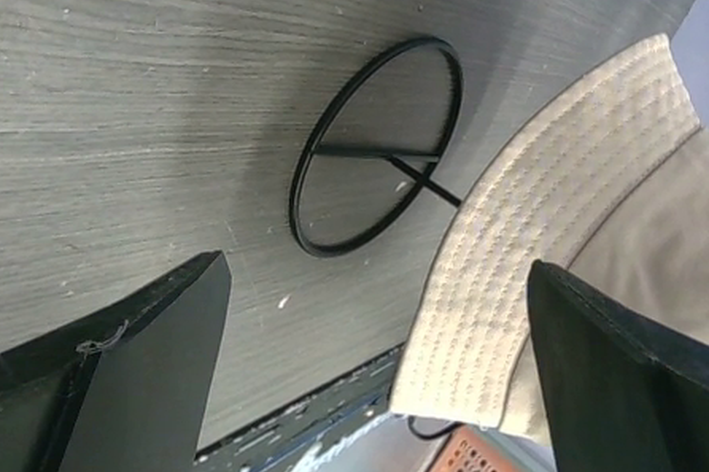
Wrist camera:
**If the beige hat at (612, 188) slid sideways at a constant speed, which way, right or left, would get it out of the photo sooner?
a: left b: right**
b

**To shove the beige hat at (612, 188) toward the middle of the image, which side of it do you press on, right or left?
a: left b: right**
b

